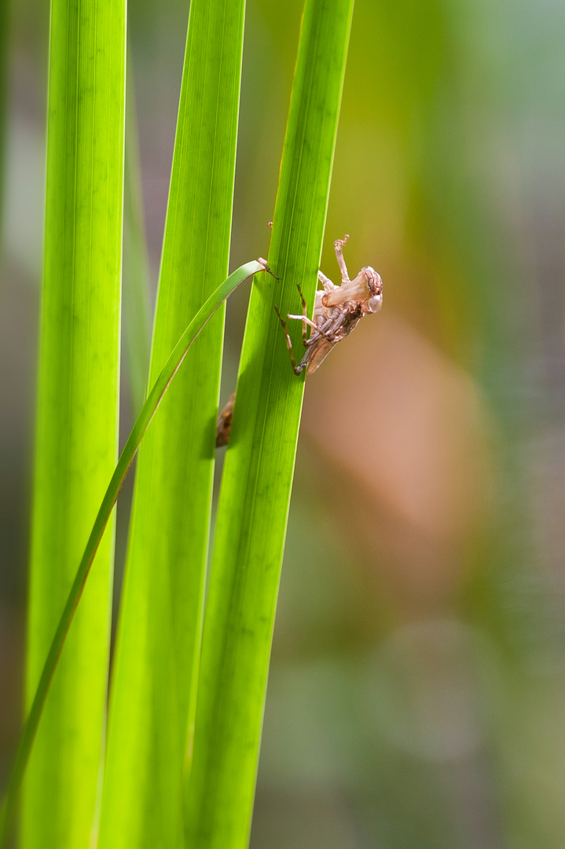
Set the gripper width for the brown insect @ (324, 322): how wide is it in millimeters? 10 millimetres.
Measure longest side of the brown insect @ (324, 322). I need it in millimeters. 38 millimetres.
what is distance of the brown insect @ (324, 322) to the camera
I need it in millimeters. 106 millimetres.
